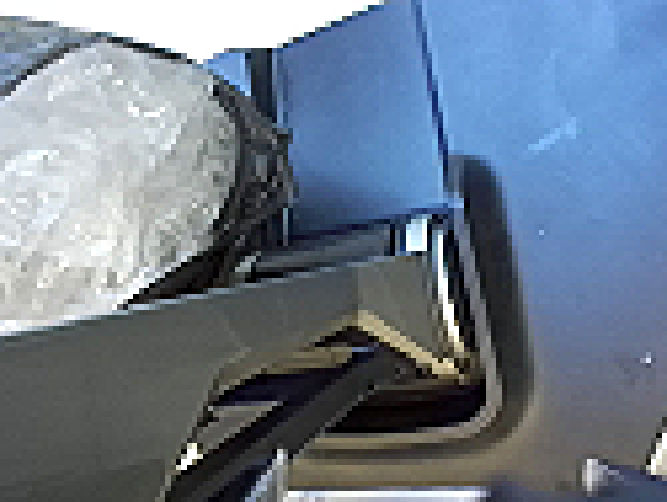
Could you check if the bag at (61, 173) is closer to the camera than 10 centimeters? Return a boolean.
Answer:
False
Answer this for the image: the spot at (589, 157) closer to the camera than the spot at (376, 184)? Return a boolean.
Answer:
True
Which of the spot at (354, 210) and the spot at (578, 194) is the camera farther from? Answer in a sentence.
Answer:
My answer is the spot at (354, 210).
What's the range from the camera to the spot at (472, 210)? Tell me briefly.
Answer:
Estimated at 38.3 centimeters.
